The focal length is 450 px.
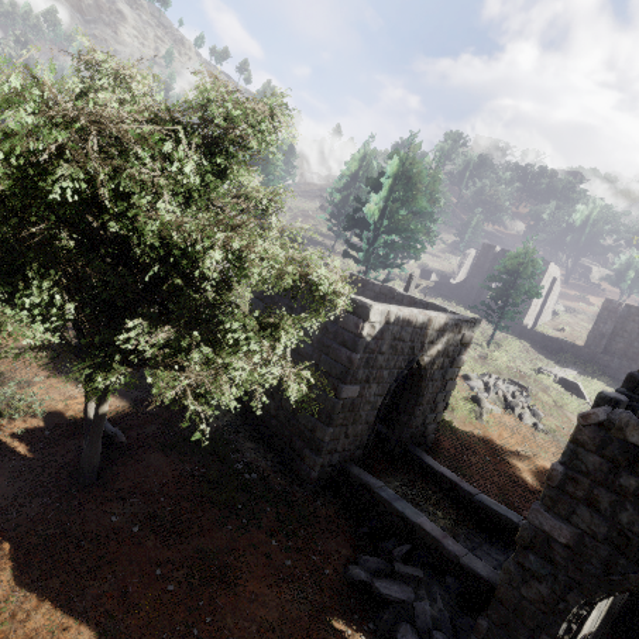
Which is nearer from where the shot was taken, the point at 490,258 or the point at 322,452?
the point at 322,452

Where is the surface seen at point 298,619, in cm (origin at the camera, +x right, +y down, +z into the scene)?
(-41, 549, 820)

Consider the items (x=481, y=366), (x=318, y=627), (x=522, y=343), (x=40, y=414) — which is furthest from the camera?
(x=522, y=343)

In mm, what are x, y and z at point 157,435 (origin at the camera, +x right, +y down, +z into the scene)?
(-4253, 3020, 11407)

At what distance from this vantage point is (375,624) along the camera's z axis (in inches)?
365

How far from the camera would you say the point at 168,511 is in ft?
30.4

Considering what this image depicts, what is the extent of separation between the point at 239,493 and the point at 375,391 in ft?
14.7

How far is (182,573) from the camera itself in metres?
8.08

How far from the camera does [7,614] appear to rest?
253 inches

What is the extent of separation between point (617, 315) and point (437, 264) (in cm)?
2740

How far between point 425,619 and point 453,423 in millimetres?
10539

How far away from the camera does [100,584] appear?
7.34 metres

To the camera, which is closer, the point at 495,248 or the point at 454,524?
the point at 454,524

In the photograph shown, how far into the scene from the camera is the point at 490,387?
77.3 feet

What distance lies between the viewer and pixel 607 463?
7.66 m

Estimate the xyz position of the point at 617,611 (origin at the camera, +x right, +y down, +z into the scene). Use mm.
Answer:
(5378, 5333, 8722)

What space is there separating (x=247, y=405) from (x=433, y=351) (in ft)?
19.4

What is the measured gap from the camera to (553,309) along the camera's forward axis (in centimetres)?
5333

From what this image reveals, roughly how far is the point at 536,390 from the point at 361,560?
21347 millimetres

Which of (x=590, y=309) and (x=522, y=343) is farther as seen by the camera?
(x=590, y=309)

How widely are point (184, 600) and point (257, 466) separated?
4.38 meters

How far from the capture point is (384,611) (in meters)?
9.47

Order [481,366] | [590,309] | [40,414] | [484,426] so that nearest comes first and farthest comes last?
1. [40,414]
2. [484,426]
3. [481,366]
4. [590,309]
